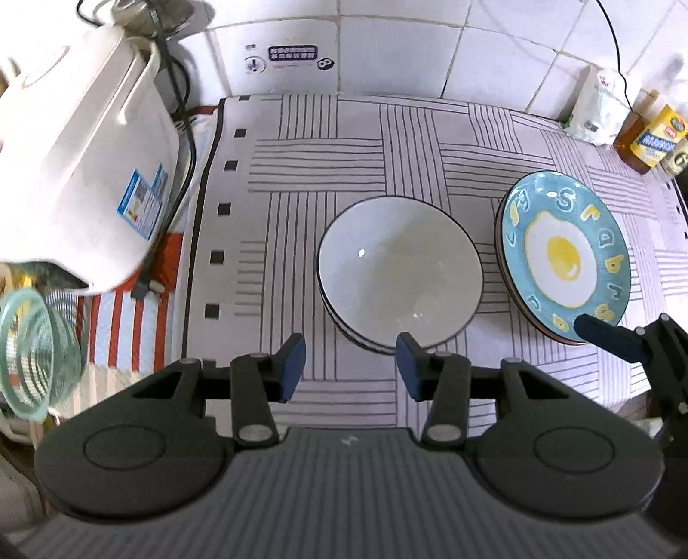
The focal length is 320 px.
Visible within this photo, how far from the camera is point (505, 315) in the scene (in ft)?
0.992

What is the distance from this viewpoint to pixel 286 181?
0.344 meters

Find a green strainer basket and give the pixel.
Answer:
(30, 353)

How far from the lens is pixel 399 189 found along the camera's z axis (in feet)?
1.134

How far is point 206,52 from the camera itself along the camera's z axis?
0.307 m

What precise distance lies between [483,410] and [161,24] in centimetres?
48.6

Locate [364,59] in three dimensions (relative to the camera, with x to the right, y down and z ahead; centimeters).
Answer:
(2.1, -26.0, 34.9)

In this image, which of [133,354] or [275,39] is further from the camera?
[275,39]

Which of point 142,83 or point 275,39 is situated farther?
point 275,39

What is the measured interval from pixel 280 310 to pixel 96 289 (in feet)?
0.622

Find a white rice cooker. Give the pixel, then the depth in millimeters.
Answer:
(82, 172), 166 millimeters

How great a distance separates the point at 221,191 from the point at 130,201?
113 mm

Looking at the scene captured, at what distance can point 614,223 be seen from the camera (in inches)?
11.74

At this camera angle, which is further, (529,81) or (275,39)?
(529,81)

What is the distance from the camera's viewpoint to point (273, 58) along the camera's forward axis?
0.335 meters

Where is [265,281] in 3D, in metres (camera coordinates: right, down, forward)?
(-0.078, 0.014, 0.304)

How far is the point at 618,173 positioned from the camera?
0.390 metres

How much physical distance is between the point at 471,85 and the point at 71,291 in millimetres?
546

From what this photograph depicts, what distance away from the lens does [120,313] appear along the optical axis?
28.4 centimetres

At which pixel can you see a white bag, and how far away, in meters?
(598,108), 0.328 meters
